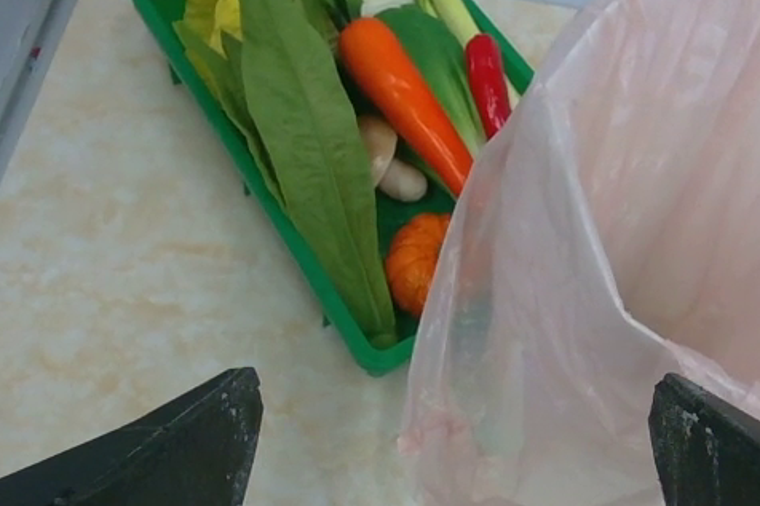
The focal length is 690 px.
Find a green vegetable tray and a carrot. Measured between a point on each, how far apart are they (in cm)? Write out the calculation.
Green vegetable tray: pixel (379, 366), depth: about 42.3 cm
Carrot: pixel (379, 63), depth: about 47.9 cm
Difference in the image plane: about 20.6 cm
Depth difference = 47.9 - 42.3 = 5.6 cm
Straight-line distance = sqrt(difference in the image plane^2 + depth difference^2) = sqrt(20.6^2 + 5.6^2) = 21.3 cm
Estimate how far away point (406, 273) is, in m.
0.464
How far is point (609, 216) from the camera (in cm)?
35.7
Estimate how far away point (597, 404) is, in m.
0.234
